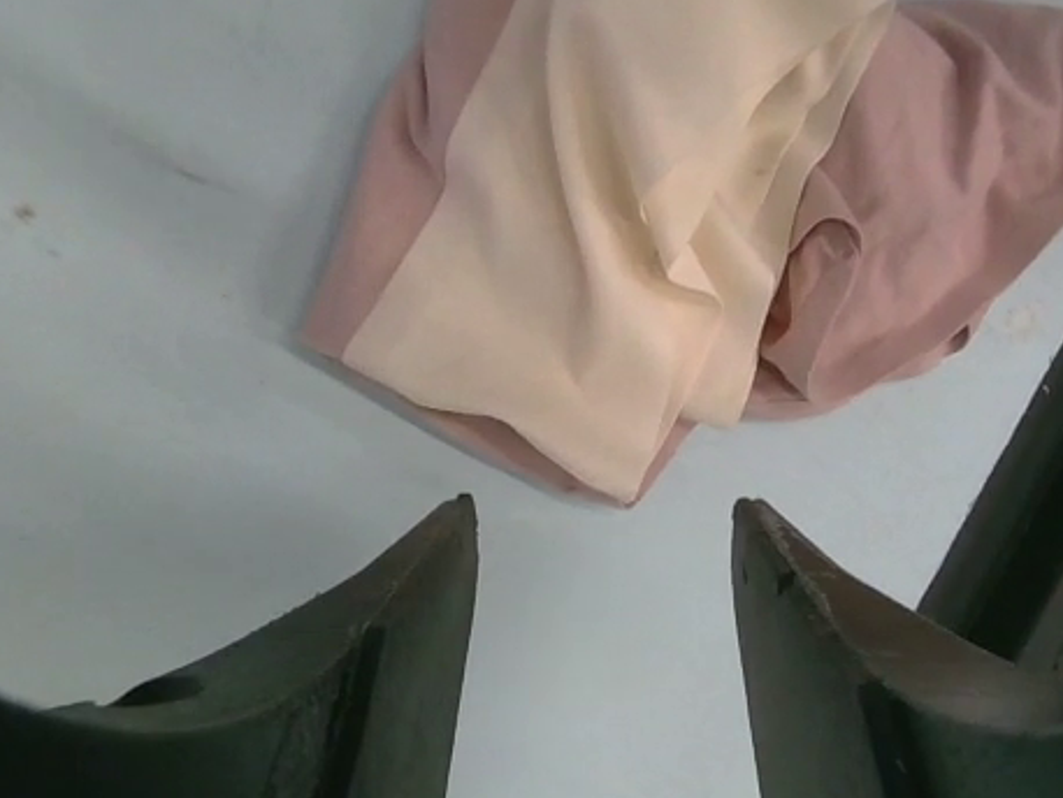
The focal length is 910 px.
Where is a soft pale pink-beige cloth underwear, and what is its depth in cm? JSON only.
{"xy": [678, 186], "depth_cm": 19.4}
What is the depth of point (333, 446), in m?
0.222
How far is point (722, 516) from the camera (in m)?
0.246
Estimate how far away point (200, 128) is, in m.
0.211
